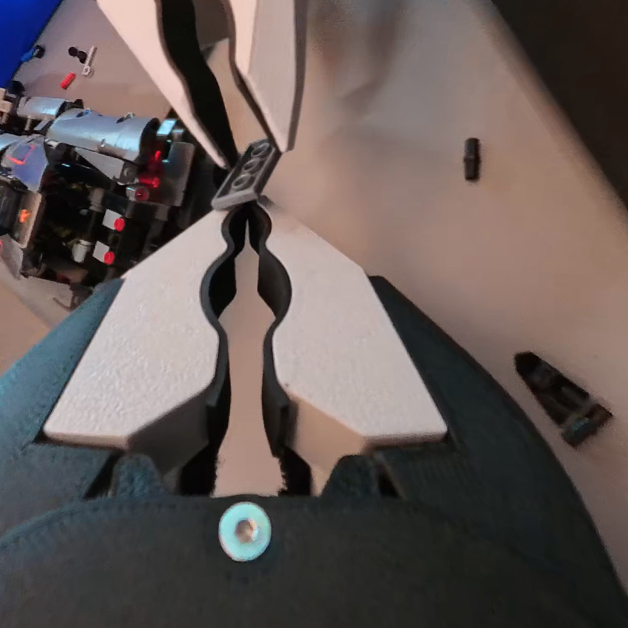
- distance to the point at [127, 263] minus distance to the point at [21, 234]: 3 cm.
- distance to the point at [616, 132] minus distance to the point at [57, 434]: 8 cm.
- distance to the point at [232, 208] minus distance to the point at [239, 539]: 6 cm.
- sensor-to-point at [339, 5] distance: 19 cm.
